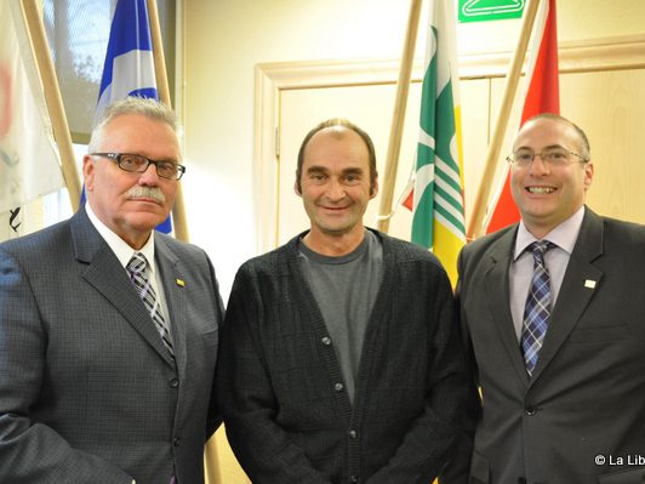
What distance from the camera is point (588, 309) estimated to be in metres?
1.60

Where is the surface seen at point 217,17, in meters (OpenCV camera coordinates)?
(-0.54, -1.15, 3.50)

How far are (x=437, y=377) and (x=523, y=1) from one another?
1.95m

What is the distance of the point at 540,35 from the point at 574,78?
0.46 metres

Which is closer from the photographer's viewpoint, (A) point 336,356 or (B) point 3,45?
(A) point 336,356

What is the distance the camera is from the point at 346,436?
1609 mm

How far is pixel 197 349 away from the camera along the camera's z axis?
1.63m

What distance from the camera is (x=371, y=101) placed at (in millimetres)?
3257

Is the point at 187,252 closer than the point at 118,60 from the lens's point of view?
Yes

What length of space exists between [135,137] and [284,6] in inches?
81.8

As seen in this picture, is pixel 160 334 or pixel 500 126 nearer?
pixel 160 334

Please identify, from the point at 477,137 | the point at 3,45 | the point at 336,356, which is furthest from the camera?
the point at 477,137

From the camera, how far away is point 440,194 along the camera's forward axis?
2.48 m

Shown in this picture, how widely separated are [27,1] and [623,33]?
7.50 ft

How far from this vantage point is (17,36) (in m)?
2.07

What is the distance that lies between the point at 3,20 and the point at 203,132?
60.6 inches

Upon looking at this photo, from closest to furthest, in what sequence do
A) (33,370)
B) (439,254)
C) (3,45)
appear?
(33,370) < (3,45) < (439,254)

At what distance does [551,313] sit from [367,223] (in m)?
1.72

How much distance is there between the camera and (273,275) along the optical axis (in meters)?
1.75

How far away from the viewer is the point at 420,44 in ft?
10.2

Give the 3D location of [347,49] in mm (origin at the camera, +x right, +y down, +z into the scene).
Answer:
(119, -922, 3265)

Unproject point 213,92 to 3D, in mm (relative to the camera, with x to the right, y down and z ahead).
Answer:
(-560, -770, 3527)

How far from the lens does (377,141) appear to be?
3.27m
